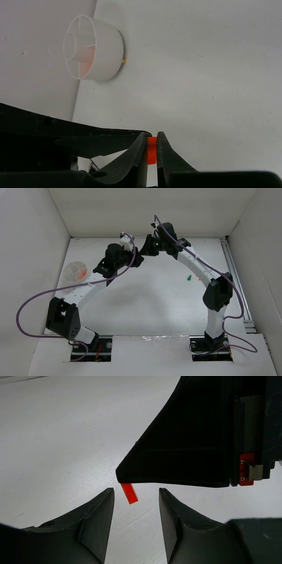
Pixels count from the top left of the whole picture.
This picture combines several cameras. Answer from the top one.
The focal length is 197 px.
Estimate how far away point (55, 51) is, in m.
0.568
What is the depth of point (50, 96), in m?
0.624
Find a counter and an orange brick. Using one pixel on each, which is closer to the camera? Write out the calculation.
Counter: at (223, 64), depth ≈ 33.5 cm
Orange brick: at (150, 156), depth ≈ 13.5 cm
Comparison: 13.5 < 33.5
Closer to the camera: orange brick
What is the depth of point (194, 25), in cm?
36.6
